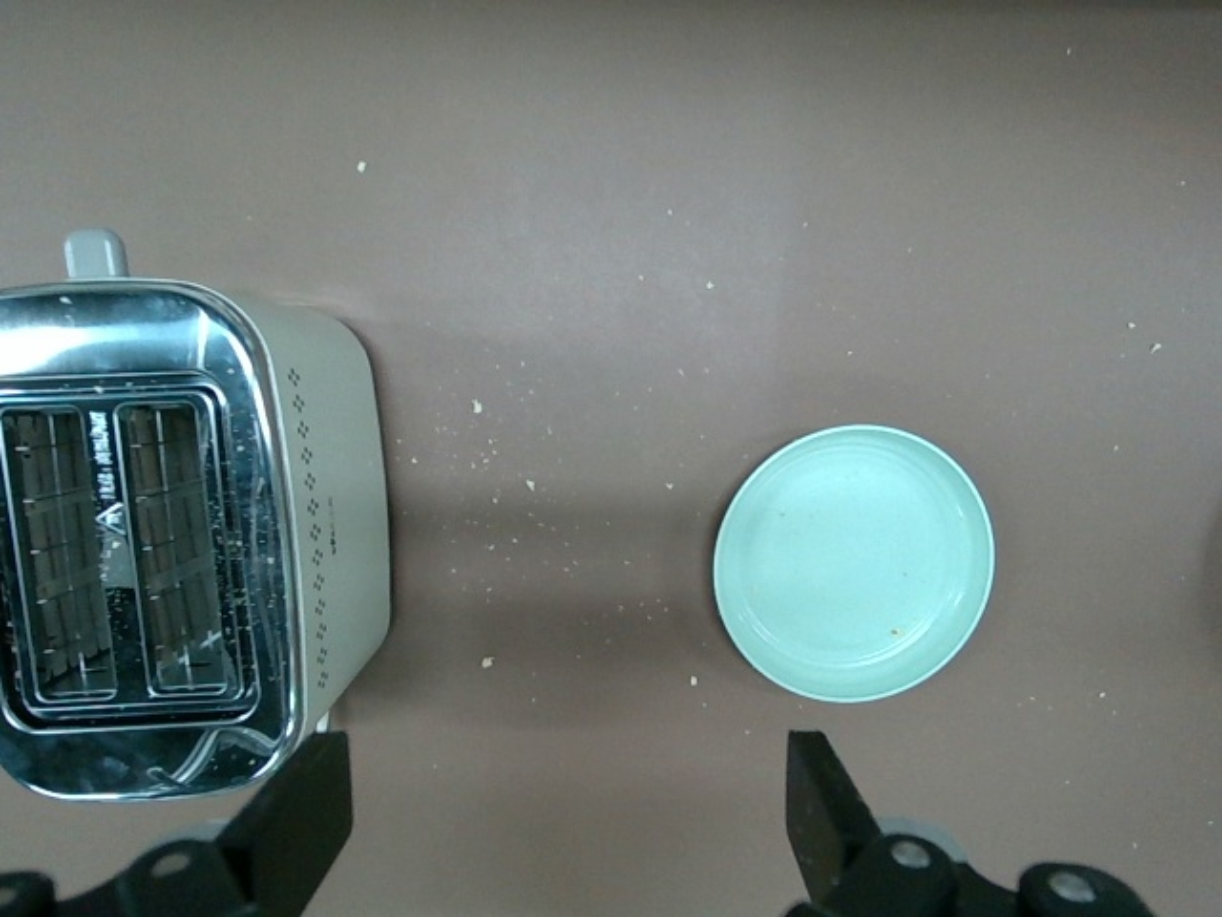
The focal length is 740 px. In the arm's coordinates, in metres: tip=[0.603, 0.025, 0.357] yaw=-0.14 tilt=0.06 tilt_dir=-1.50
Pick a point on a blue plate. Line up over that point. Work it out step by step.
Blue plate: pixel (854, 543)
Going straight down, the gripper lands at: (596, 479)
Error right in the picture: about 0.184 m
Error up in the picture: about -0.051 m
Picture right, in the arm's axes = (cos(yaw), sin(yaw)) = (cos(-0.14), sin(-0.14)) = (0.990, -0.140)
Picture up, in the arm's axes = (-sin(yaw), cos(yaw)) = (0.140, 0.990)
Move = error right * picture right + error up * picture up = 0.184 * (0.990, -0.140) + (-0.051) * (0.140, 0.990) = (0.175, -0.076) m
Goal = tip + move = (0.603, 0.025) + (0.175, -0.076) = (0.778, -0.051) m
Distance to move = sqrt(0.175^2 + (-0.076)^2) = 0.191 m
Already lined up (within 0.02 m)? 0.191 >= 0.02, so no
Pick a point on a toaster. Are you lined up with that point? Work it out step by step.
Toaster: pixel (180, 612)
Going straight down, the gripper lands at: (596, 479)
Error right in the picture: about -0.207 m
Error up in the picture: about -0.035 m
Picture right, in the arm's axes = (cos(yaw), sin(yaw)) = (cos(-0.14), sin(-0.14)) = (0.990, -0.140)
Picture up, in the arm's axes = (-sin(yaw), cos(yaw)) = (0.140, 0.990)
Move = error right * picture right + error up * picture up = -0.207 * (0.990, -0.140) + (-0.035) * (0.140, 0.990) = (-0.210, -0.006) m
Goal = tip + move = (0.603, 0.025) + (-0.210, -0.006) = (0.393, 0.019) m
Distance to move = sqrt((-0.210)^2 + (-0.006)^2) = 0.210 m
Lined up (within 0.02 m)? 0.210 >= 0.02, so no
